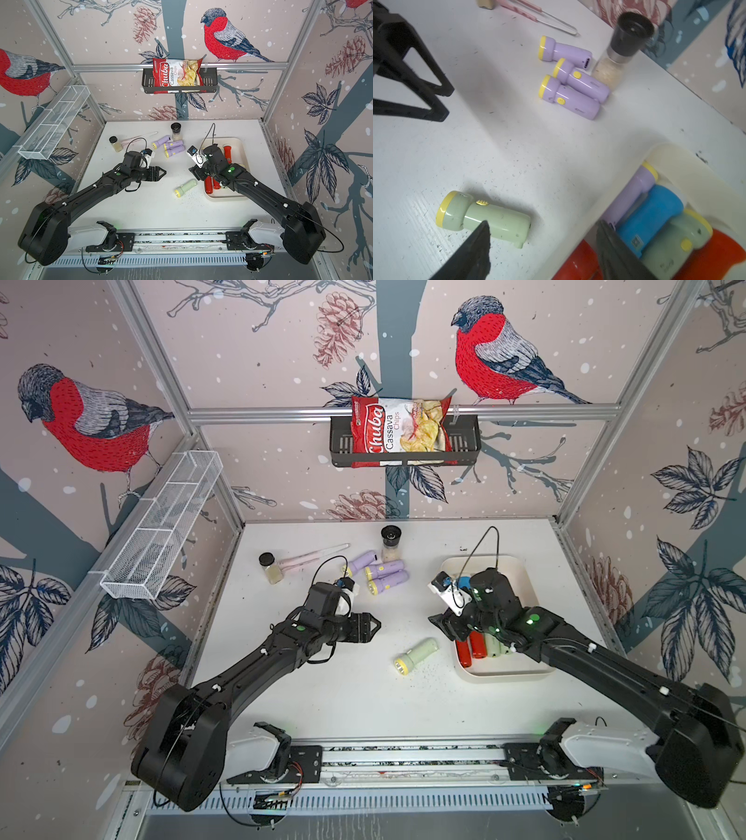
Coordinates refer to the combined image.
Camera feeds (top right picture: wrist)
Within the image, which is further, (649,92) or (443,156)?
(649,92)

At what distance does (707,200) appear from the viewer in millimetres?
280

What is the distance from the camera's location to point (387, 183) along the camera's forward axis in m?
0.220

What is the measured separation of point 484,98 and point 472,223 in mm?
216

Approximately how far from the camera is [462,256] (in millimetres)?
63

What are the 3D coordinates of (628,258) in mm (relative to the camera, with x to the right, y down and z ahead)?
(29, 47, 70)

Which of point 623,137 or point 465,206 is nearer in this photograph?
point 465,206

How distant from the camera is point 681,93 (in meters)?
0.418

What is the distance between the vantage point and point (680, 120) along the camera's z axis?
383 millimetres

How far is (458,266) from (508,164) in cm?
21.7

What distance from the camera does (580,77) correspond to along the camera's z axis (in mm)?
322

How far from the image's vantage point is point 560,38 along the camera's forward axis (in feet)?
1.355

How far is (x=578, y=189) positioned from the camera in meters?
0.279

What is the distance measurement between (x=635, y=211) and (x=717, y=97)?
380 millimetres

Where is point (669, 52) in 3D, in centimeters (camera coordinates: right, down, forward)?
(29.0, -21.7, 44.8)

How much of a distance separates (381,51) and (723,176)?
53.2cm

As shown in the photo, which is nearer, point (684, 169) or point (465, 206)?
point (465, 206)
